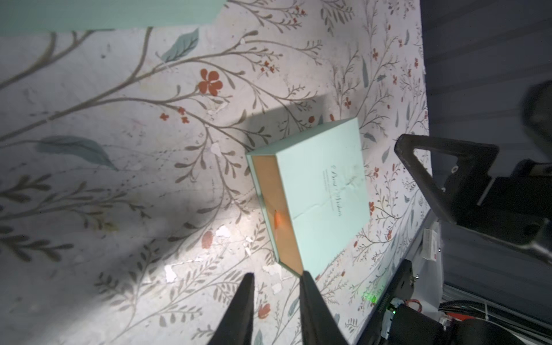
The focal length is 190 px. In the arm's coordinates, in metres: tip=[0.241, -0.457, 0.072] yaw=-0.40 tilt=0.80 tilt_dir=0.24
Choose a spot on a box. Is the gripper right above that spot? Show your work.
Box: at (307, 170)
Spot straight below the gripper: (229, 248)
Error right in the image: about 0.037 m
Error up in the image: about 0.051 m
Image right, in the arm's axes = (cos(yaw), sin(yaw)) = (cos(-0.40), sin(-0.40)) = (0.921, -0.389)
Image up, in the arm's axes = (-sin(yaw), cos(yaw)) = (0.389, 0.921)
Move = error right * image right + error up * image up = 0.037 * (0.921, -0.389) + 0.051 * (0.389, 0.921) = (0.054, 0.033) m
Goal = tip + move = (0.241, -0.457) + (0.054, 0.033) = (0.295, -0.424) m
Length of the move = sqrt(0.054^2 + 0.033^2) = 0.063 m
Lined up (within 0.02 m)? 0.063 >= 0.02, so no
